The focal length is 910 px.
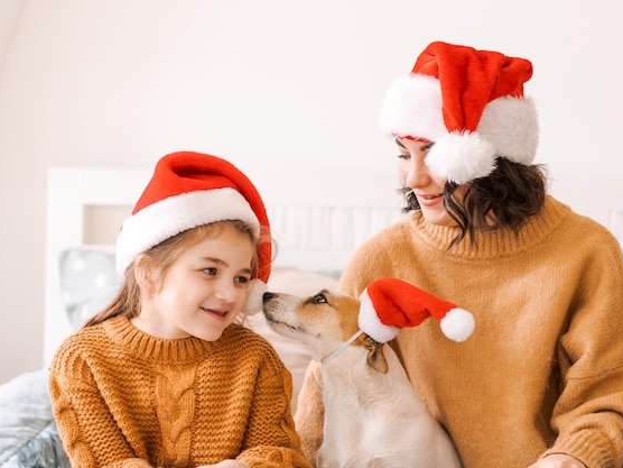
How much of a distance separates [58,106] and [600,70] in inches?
58.8

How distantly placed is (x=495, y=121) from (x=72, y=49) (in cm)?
157

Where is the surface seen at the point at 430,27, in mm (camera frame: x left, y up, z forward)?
(-319, 550, 2429)

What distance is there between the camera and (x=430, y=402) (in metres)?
1.53

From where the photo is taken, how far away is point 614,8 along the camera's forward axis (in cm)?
237

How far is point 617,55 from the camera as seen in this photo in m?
2.38

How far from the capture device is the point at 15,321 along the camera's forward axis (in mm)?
2675

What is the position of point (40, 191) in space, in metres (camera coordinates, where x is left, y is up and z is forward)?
(0.78, 0.12, 2.63)

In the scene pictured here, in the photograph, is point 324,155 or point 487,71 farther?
point 324,155

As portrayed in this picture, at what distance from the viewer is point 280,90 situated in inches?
98.6

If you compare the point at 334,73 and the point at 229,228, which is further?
the point at 334,73

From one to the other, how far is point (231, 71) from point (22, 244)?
2.59ft

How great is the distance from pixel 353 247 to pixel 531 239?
944 millimetres

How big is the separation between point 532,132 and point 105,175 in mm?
1361

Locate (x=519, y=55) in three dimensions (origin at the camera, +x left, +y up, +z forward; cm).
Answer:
(-55, 47, 241)

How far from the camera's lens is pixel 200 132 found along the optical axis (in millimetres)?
2534

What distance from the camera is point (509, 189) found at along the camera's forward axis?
1443 millimetres

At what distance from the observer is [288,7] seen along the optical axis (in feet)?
8.14

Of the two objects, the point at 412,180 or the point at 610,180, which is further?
the point at 610,180

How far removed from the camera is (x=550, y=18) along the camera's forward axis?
2386mm

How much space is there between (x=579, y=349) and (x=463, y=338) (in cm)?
26
